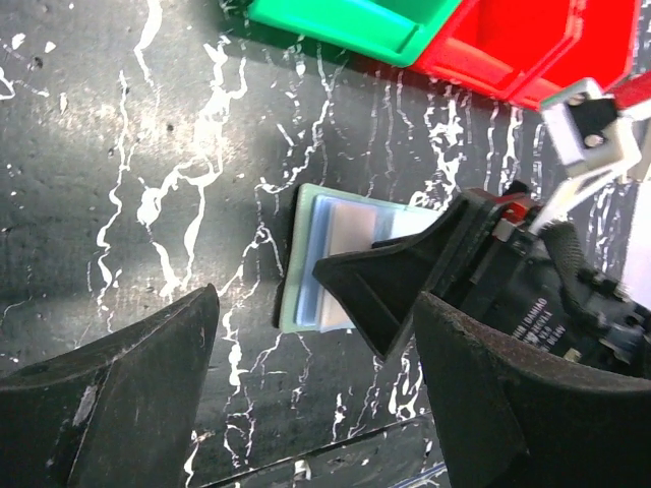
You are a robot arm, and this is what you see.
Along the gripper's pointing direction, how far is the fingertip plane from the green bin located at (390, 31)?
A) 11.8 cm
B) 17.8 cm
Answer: B
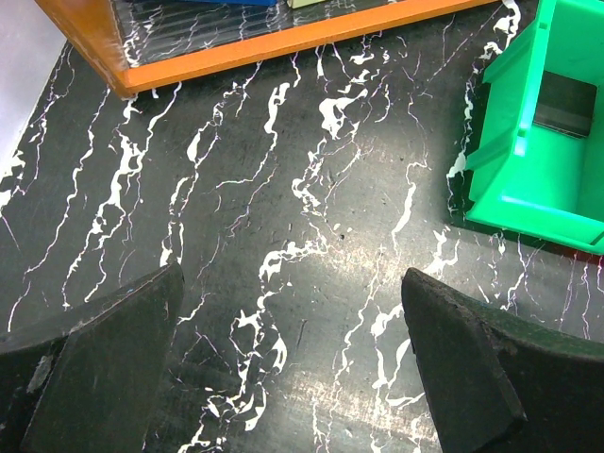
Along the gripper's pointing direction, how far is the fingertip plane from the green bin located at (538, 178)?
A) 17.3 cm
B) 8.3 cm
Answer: A
